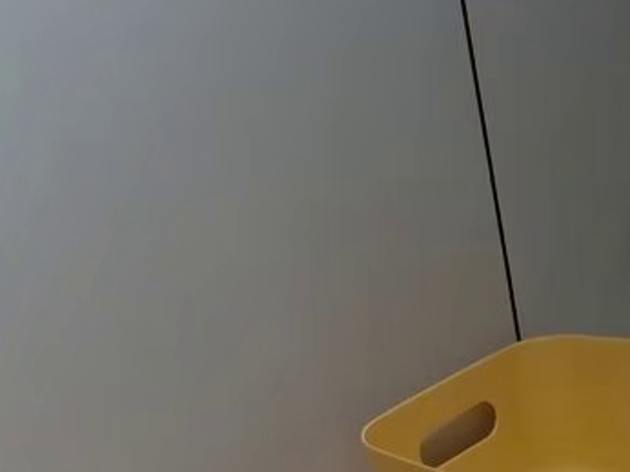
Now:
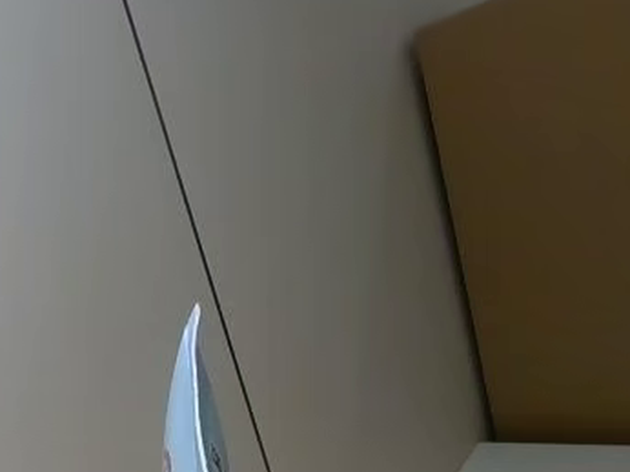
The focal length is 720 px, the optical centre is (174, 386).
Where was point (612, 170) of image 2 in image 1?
out of view
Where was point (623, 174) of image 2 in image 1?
out of view
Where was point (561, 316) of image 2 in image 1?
out of view
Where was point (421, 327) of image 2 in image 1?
out of view
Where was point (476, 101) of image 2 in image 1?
out of view
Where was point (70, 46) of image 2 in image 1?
out of view
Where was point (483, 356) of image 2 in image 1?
out of view
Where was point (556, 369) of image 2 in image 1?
out of view
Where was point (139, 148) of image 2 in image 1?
out of view
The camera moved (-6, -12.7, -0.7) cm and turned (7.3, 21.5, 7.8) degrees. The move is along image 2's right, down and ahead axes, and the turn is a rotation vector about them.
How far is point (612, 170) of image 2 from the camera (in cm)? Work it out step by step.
Same point in image 1: out of view, so can't triangulate
Depth by eye ≈ 72.9 cm
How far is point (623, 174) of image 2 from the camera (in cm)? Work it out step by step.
Same point in image 1: out of view, so can't triangulate
Depth by eye ≈ 72.4 cm
